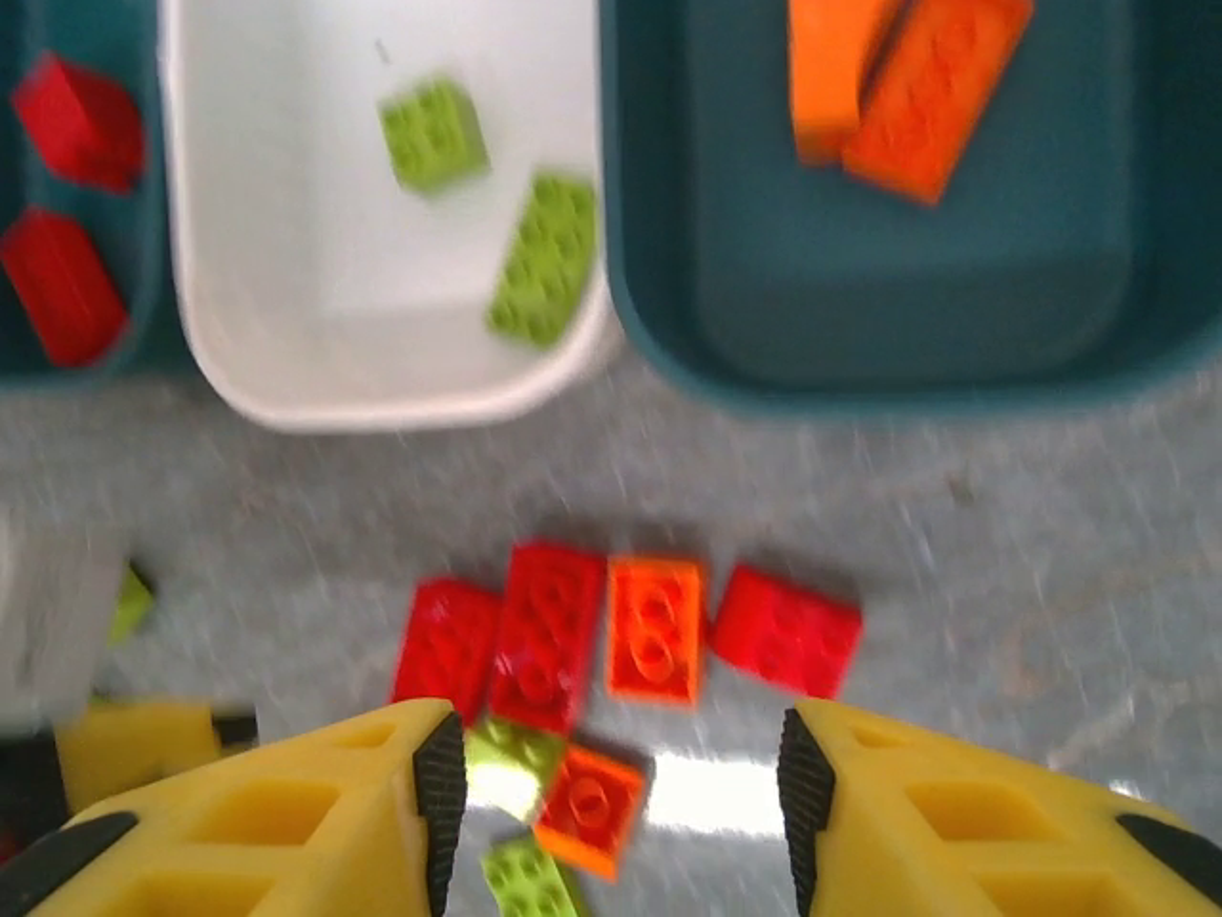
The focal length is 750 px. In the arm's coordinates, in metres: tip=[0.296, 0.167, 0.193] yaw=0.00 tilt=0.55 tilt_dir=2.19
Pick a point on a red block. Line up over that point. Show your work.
Red block: at (778, 631)
Where the gripper would land: (792, 543)
Offset right in the picture ≈ -0.002 m
Offset up in the picture ≈ -0.027 m
Picture right, in the arm's axes = (cos(yaw), sin(yaw)) = (cos(0.00), sin(0.00)) = (1.000, 0.000)
Picture up, in the arm's axes = (-sin(yaw), cos(yaw)) = (0.000, 1.000)
Move = offset right × picture right + offset up × picture up = -0.002 × (1.000, 0.000) + (-0.027) × (0.000, 1.000) = (-0.002, -0.027) m
Target = tip + move = (0.296, 0.167) + (-0.002, -0.027) = (0.294, 0.140) m
Distance to move = √((-0.002)² + (-0.027)²) = 0.027 m
Lined up to begin with (within 0.02 m)? 0.027 ≥ 0.02, so no
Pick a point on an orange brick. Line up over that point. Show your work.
Orange brick: at (957, 46)
Where the gripper would land: (792, 543)
Offset right in the picture ≈ 0.053 m
Offset up in the picture ≈ 0.157 m
Picture right, in the arm's axes = (cos(yaw), sin(yaw)) = (cos(0.00), sin(0.00)) = (1.000, 0.000)
Picture up, in the arm's axes = (-sin(yaw), cos(yaw)) = (0.000, 1.000)
Move = offset right × picture right + offset up × picture up = 0.053 × (1.000, 0.000) + 0.157 × (0.000, 1.000) = (0.053, 0.157) m
Target = tip + move = (0.296, 0.167) + (0.053, 0.157) = (0.349, 0.324) m
Distance to move = √(0.053² + 0.157²) = 0.166 m
Lined up to begin with (within 0.02 m)? 0.166 ≥ 0.02, so no
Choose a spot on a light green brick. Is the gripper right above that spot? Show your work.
Light green brick: at (545, 276)
Where the gripper would land: (792, 543)
Offset right in the picture ≈ -0.086 m
Offset up in the picture ≈ 0.096 m
Picture right, in the arm's axes = (cos(yaw), sin(yaw)) = (cos(0.00), sin(0.00)) = (1.000, 0.000)
Picture up, in the arm's axes = (-sin(yaw), cos(yaw)) = (0.000, 1.000)
Move = offset right × picture right + offset up × picture up = -0.086 × (1.000, 0.000) + 0.096 × (0.000, 1.000) = (-0.086, 0.096) m
Target = tip + move = (0.296, 0.167) + (-0.086, 0.096) = (0.210, 0.263) m
Distance to move = √((-0.086)² + 0.096²) = 0.129 m
Lined up (within 0.02 m)? 0.129 ≥ 0.02, so no
